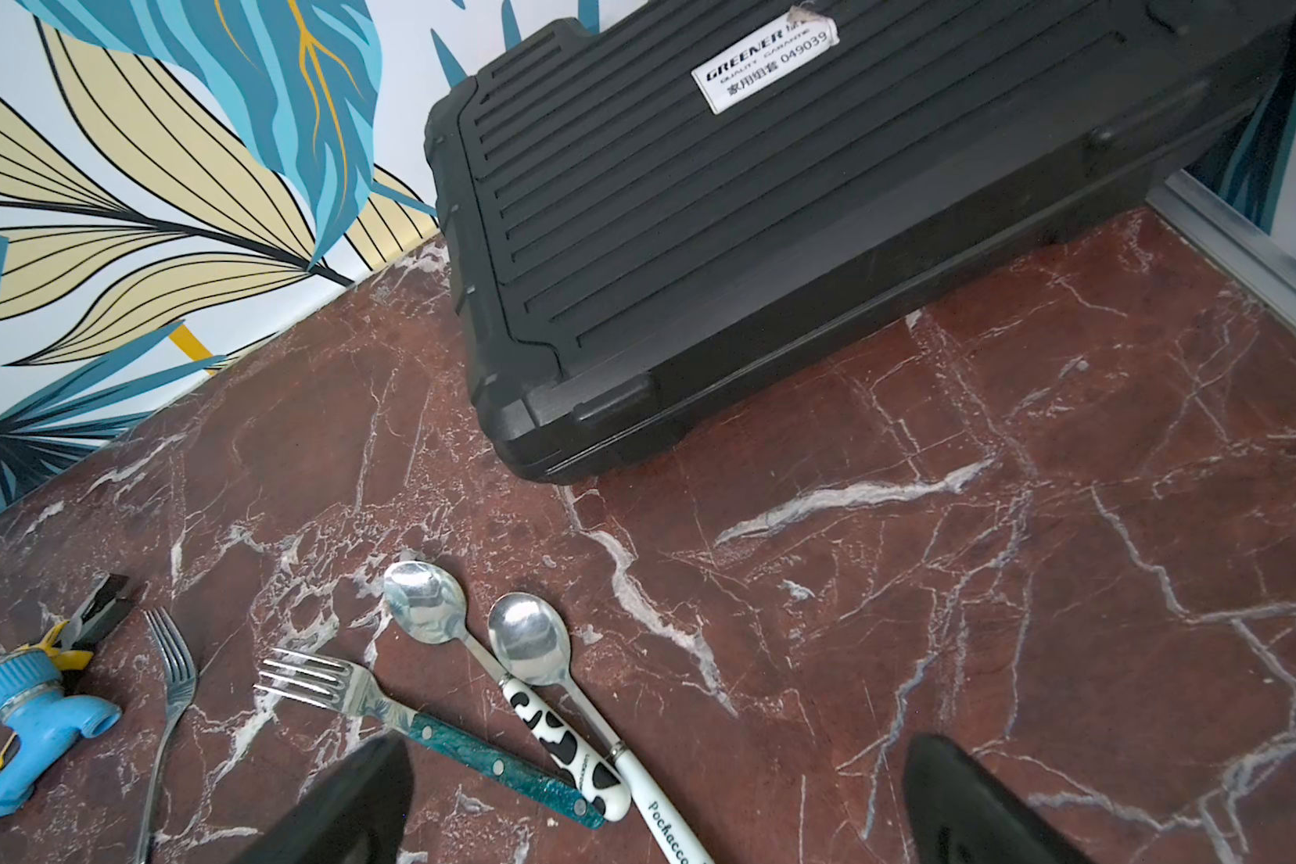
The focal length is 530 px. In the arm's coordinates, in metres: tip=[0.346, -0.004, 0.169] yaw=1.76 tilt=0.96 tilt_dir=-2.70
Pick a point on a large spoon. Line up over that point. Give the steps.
Large spoon: pixel (422, 594)
Where the gripper would land: (776, 745)
Offset right in the image ≈ -0.180 m
Offset up in the image ≈ 0.067 m
Image right, in the arm's axes = (cos(yaw), sin(yaw)) = (cos(1.76), sin(1.76)) = (-0.188, 0.982)
Image up, in the arm's axes = (-sin(yaw), cos(yaw)) = (-0.982, -0.188)
Move = offset right × image right + offset up × image up = -0.180 × (-0.188, 0.982) + 0.067 × (-0.982, -0.188) = (-0.032, -0.189) m
New position = tip + move = (0.346, -0.004) + (-0.032, -0.189) = (0.314, -0.193) m
Length of the move = √((-0.032)² + (-0.189)²) = 0.192 m
Lined up already (within 0.02 m)? 0.192 ≥ 0.02, so no
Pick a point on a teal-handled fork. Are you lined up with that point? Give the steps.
Teal-handled fork: pixel (323, 682)
Where the gripper would land: (776, 745)
Offset right in the image ≈ -0.265 m
Offset up in the image ≈ 0.028 m
Image right, in the arm's axes = (cos(yaw), sin(yaw)) = (cos(1.76), sin(1.76)) = (-0.188, 0.982)
Image up, in the arm's axes = (-sin(yaw), cos(yaw)) = (-0.982, -0.188)
Move = offset right × image right + offset up × image up = -0.265 × (-0.188, 0.982) + 0.028 × (-0.982, -0.188) = (0.022, -0.265) m
New position = tip + move = (0.346, -0.004) + (0.022, -0.265) = (0.368, -0.269) m
Length of the move = √(0.022² + (-0.265)²) = 0.266 m
Lined up (within 0.02 m)? 0.266 ≥ 0.02, so no
